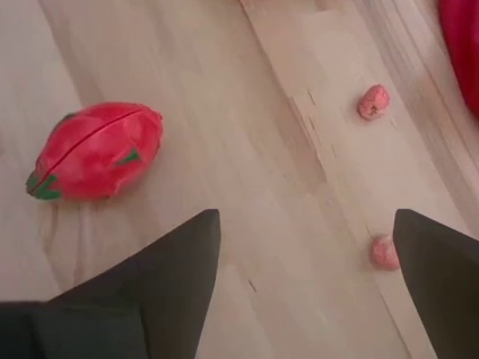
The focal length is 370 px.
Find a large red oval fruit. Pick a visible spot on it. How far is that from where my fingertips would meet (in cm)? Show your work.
Where the fingertips would meet: at (313, 221), depth ≈ 10.9 cm
Large red oval fruit: at (98, 151), depth ≈ 18.1 cm
Ahead = object depth − fingertip depth = 18.1 − 10.9 = 7.2 cm
Right of the fingertips ≈ -9.9 cm
Down from the fingertips ≈ -2.2 cm
Straight-line distance = √(ahead² + right² + down²) = √(7.2² + (-9.9)² + (-2.2)²) = 12.4 cm
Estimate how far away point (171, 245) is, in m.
0.079
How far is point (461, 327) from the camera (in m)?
0.076
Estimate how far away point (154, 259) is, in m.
0.072
